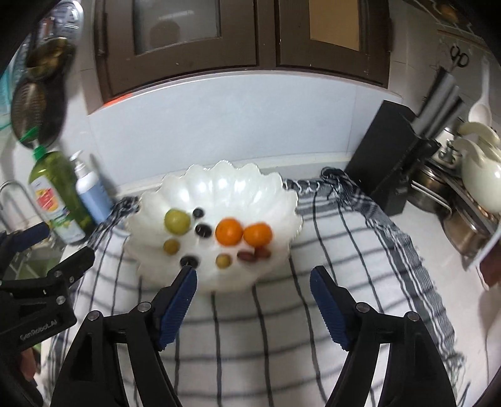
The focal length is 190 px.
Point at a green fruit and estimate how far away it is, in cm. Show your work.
Pixel: (176, 221)
Edges: (173, 234), (181, 210)
Apparent size = sqrt((181 - 173)**2 + (234 - 210)**2) = 25 px
Physical size ~ 4.2 cm
Depth = focal length * physical size / apparent size = 190 * 4.2 / 25 = 31.9 cm
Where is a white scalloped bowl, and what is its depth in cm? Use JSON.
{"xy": [242, 194], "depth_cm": 37.8}
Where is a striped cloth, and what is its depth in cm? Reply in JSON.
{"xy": [260, 347], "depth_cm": 19.9}
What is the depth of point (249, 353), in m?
0.19
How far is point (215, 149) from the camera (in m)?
0.38
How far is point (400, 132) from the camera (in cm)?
23.8
